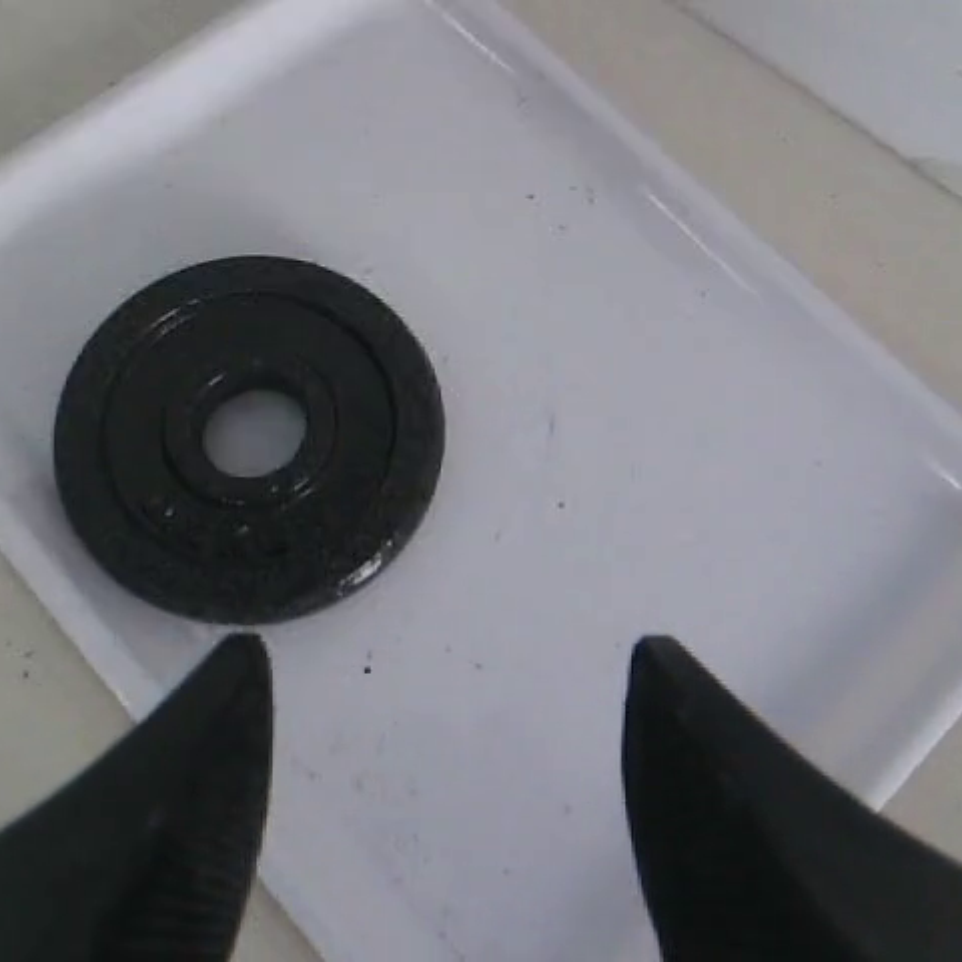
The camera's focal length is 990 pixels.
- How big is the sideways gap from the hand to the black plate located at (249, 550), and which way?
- 1.9 inches to the left
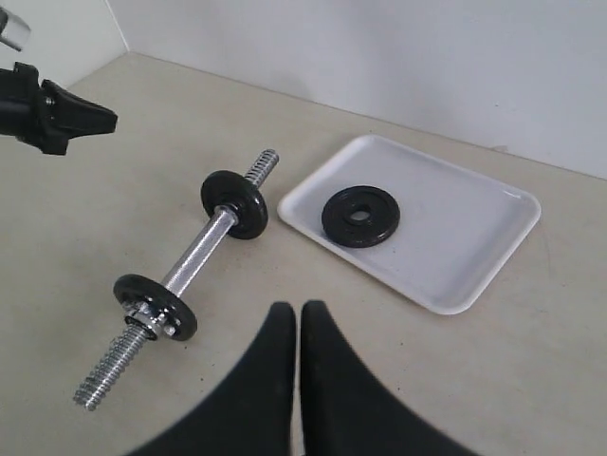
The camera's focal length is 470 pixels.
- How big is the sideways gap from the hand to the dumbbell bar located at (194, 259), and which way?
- 4.3 inches to the left
